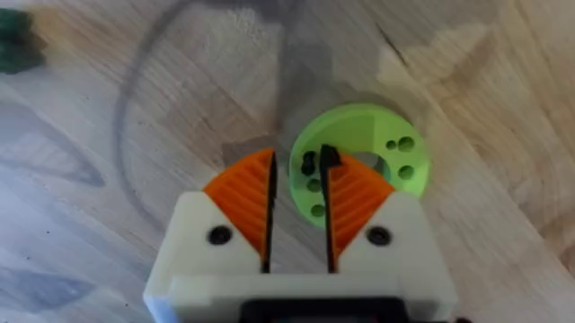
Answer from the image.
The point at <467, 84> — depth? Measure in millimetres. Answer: Somewhere near 210 millimetres.
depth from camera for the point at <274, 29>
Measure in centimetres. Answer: Approximately 19.6 centimetres.
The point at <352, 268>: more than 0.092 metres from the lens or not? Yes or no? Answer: yes
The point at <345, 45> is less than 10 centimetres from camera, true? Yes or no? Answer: no
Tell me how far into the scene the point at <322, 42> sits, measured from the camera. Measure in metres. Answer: The depth is 0.199 metres.
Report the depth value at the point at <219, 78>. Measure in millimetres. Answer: Close to 205 millimetres.
